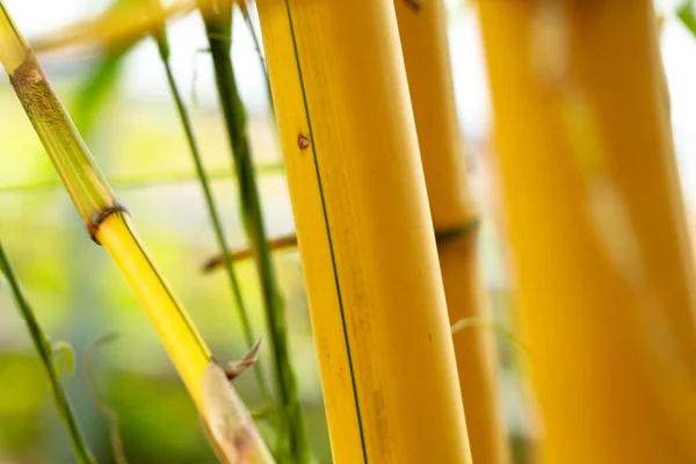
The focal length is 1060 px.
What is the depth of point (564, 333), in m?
0.448
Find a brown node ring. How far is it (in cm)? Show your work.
Pixel: (102, 218)
Endpoints: (89, 237), (120, 203)
Size in the image = sqrt((120 - 89)**2 + (237 - 203)**2) = 46 px
Physical size ~ 2.2 cm
Distance from the camera = focal length * physical size / size in the image = 1060 * 2.2 / 46 = 50.7 cm
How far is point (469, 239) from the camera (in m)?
0.640
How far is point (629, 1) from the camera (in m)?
0.440
